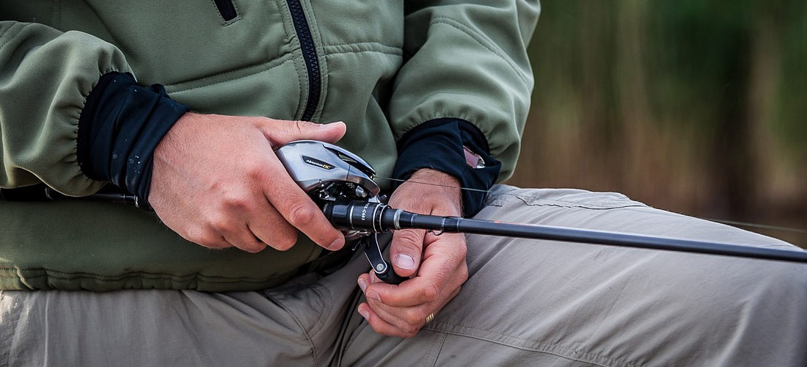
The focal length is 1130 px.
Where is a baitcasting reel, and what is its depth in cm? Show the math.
Pixel: (340, 189)
Endpoints: (301, 140), (404, 279)
Size in the image = √((404 − 301)² + (279 − 140)²) = 173 px
Actual size ≈ 11.5 cm
Distance = focal length × actual size / size in the image = 1130 × 11.5 / 173 = 75.1 cm
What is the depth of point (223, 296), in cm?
84.4
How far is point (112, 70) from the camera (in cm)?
76.6
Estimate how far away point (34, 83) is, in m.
0.74
